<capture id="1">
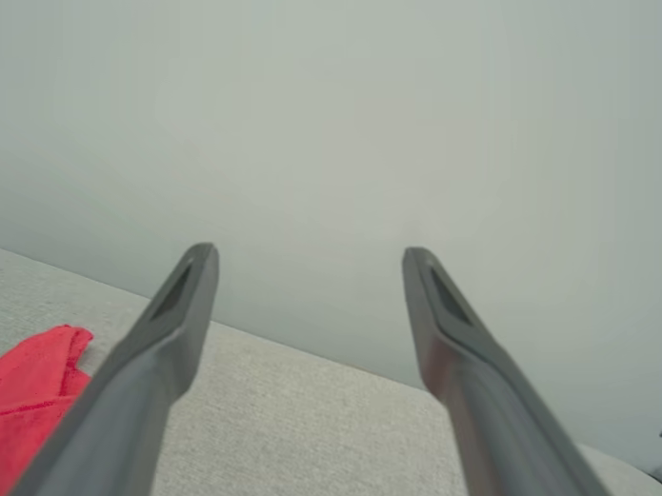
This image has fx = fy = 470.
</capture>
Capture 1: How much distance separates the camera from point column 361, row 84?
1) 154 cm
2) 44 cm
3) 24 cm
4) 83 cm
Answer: 2
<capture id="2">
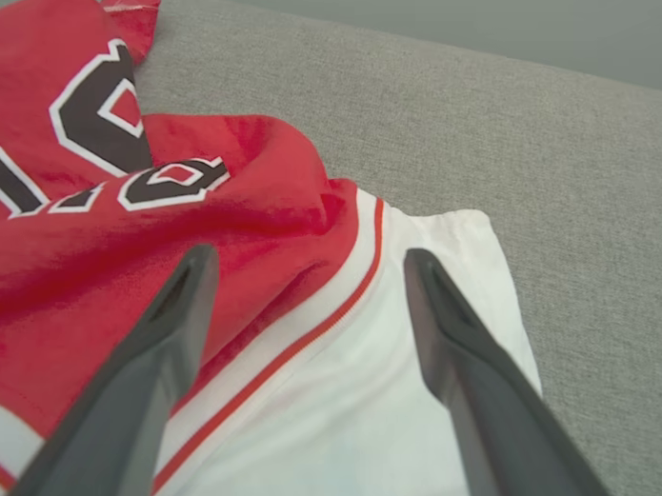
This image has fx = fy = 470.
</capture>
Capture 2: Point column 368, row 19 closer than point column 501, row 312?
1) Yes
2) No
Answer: 2
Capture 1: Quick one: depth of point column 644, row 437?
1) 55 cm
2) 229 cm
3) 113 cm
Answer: 1
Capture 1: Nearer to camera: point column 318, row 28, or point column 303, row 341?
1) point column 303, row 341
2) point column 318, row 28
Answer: 2
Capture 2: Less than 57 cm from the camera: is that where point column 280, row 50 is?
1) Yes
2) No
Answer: 1
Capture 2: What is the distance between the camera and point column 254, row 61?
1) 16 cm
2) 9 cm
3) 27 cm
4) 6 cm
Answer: 3
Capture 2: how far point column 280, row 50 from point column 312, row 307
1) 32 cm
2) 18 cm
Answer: 2
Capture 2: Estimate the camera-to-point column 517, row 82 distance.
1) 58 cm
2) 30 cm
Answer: 2
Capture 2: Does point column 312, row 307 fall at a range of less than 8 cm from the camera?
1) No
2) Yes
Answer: 1
